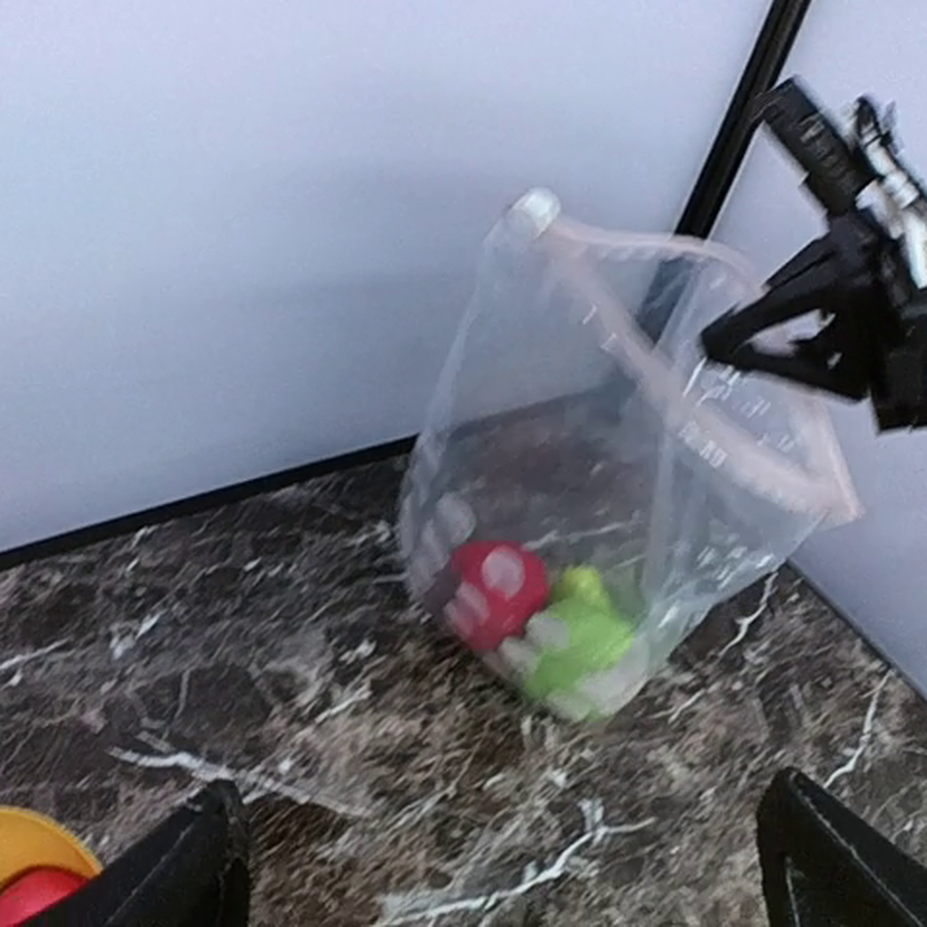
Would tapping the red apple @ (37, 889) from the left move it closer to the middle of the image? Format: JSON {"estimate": "yes"}
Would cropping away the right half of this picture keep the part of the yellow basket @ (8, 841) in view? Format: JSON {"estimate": "yes"}
